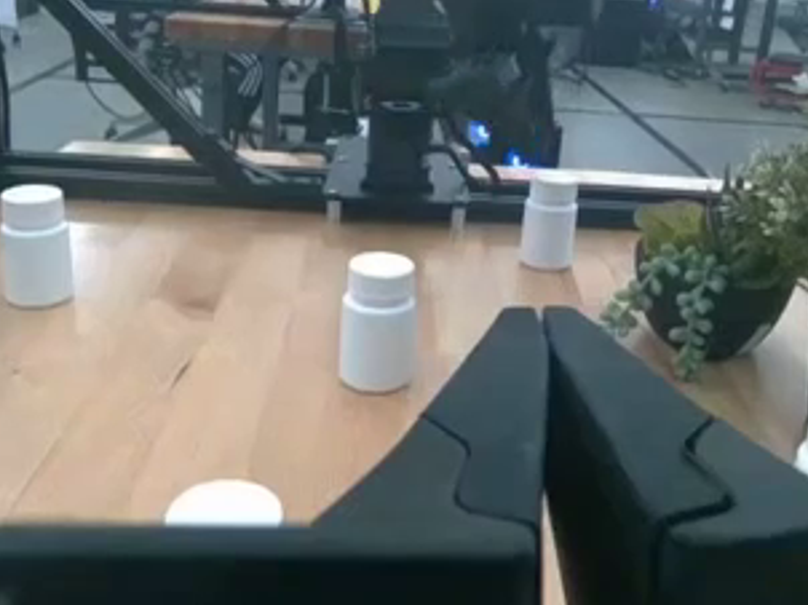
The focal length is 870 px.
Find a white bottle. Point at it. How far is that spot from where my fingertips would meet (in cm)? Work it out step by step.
Where the fingertips would meet: at (533, 366), depth ≈ 10.9 cm
White bottle: at (36, 226), depth ≈ 52.6 cm
Forward = object depth - fingertip depth = 52.6 - 10.9 = 41.7 cm
Right of the fingertips ≈ -26.1 cm
Down from the fingertips ≈ -1.3 cm
Distance = √(forward² + right² + down²) = √(41.7² + (-26.1)² + (-1.3)²) = 49.2 cm
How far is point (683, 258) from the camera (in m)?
0.53
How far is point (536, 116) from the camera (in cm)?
63.2
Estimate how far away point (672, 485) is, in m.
0.06
